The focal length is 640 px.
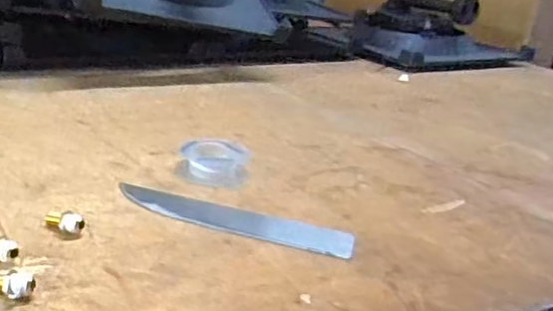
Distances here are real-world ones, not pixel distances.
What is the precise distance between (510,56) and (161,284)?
37.72 inches

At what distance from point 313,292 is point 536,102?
0.66 metres

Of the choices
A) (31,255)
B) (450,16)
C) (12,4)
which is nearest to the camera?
(31,255)

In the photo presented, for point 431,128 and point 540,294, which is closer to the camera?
point 540,294

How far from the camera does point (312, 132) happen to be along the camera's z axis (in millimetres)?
684

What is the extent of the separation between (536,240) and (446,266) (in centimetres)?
9.8

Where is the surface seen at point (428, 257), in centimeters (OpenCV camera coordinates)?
(9.9, 6.7, 44.6)

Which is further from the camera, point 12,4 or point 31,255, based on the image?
point 12,4

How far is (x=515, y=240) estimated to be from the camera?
49.3 cm

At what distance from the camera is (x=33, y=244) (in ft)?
1.25

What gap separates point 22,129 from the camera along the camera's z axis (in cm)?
57.7

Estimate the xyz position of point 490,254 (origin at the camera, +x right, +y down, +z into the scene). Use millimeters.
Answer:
(143, 67, 464)

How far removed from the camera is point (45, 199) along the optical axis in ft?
1.46

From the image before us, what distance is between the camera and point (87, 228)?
413 millimetres

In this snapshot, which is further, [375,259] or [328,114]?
[328,114]

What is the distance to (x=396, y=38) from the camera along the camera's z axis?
1.10 meters

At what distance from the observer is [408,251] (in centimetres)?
44.9

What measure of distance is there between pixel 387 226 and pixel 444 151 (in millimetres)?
199

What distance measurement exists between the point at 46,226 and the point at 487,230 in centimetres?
31.9

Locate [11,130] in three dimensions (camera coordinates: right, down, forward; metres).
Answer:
(-0.250, -0.024, 0.570)

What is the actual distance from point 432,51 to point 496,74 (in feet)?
0.36

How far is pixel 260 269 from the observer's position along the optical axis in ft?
1.30

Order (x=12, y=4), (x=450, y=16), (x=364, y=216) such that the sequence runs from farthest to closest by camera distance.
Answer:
(x=450, y=16), (x=12, y=4), (x=364, y=216)
